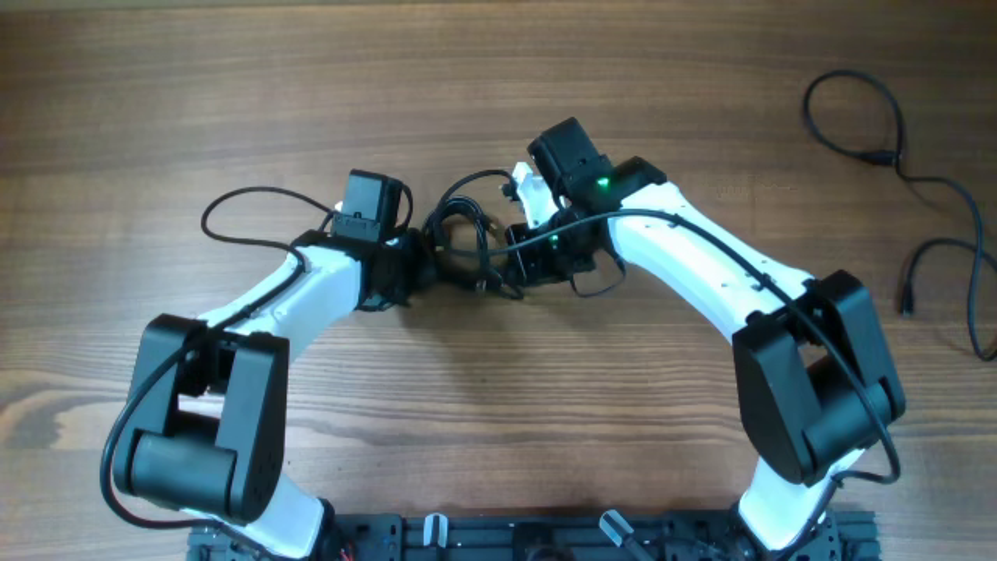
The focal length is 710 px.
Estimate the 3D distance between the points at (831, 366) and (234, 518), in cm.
41.4
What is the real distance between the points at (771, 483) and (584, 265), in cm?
31.2
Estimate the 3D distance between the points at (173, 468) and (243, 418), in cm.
5.5
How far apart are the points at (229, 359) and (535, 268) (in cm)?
36.2
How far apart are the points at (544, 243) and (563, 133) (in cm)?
12.6
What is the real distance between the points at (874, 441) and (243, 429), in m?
0.433
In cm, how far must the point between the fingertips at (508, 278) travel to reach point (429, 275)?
10.1
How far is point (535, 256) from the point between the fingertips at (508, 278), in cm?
10.3
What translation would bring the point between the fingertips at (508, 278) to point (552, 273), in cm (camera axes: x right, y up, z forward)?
4.6, 0.5, -9.3
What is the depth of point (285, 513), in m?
0.608
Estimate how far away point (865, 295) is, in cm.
46.1
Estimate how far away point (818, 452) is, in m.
0.470
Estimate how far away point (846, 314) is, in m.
0.460
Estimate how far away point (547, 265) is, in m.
0.771
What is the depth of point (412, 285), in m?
0.833
